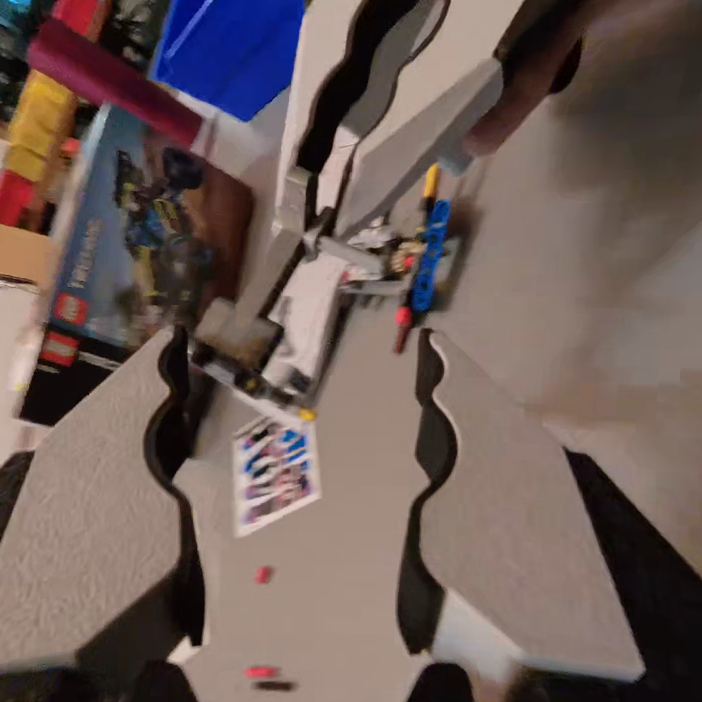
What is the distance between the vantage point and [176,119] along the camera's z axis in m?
0.69

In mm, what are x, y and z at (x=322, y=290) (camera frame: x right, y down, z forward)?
(-21, -36, 346)

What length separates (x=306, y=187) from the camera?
157 mm

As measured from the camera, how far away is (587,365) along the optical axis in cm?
22.3

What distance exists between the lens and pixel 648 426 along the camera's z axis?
0.650 feet

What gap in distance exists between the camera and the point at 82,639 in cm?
5.8

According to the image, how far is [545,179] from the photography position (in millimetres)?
272

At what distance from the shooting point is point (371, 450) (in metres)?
0.29

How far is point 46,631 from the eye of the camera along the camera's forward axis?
2.32 inches

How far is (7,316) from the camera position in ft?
1.50
